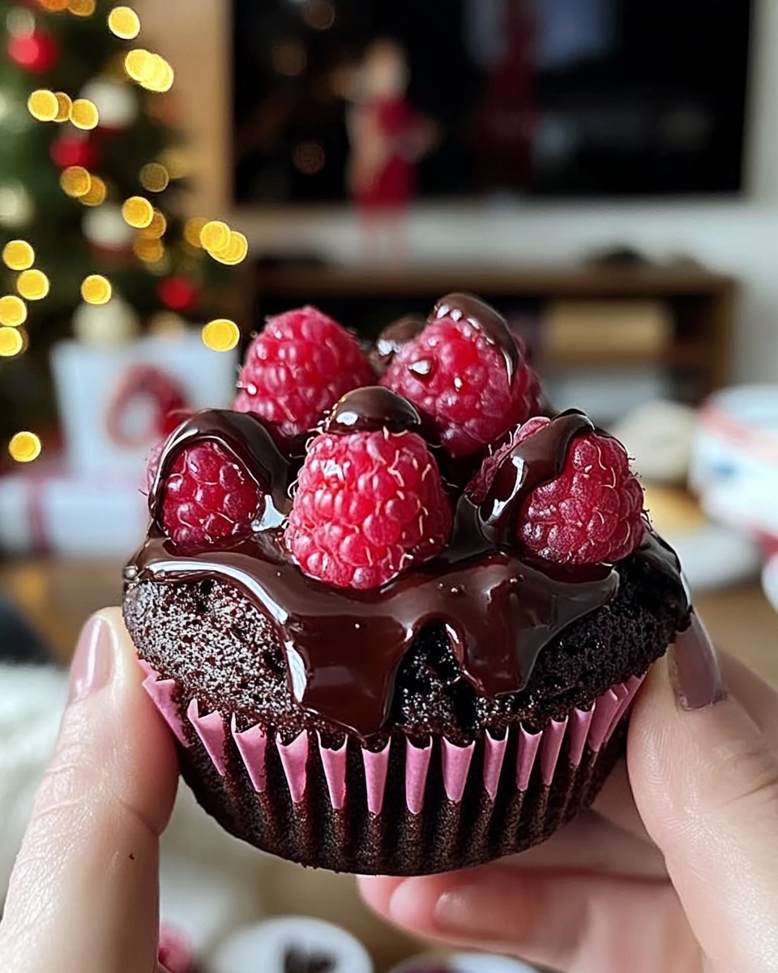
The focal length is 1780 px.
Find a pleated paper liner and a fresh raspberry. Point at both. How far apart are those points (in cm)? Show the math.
Pleated paper liner: pixel (394, 786), depth ≈ 23.0 cm
Fresh raspberry: pixel (575, 502), depth ≈ 21.7 cm
Gap in the image plane ≈ 4.3 cm
Depth gap = 23.0 − 21.7 = 1.3 cm
Straight-line distance = √(gap in the image plane² + depth gap²) = √(4.3² + 1.3²) = 4.5 cm
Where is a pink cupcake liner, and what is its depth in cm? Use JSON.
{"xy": [417, 755], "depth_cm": 22.5}
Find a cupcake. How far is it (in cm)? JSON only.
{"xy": [397, 598], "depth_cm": 21.3}
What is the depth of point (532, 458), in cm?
21.6
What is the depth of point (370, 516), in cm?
21.0
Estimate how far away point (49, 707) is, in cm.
30.7
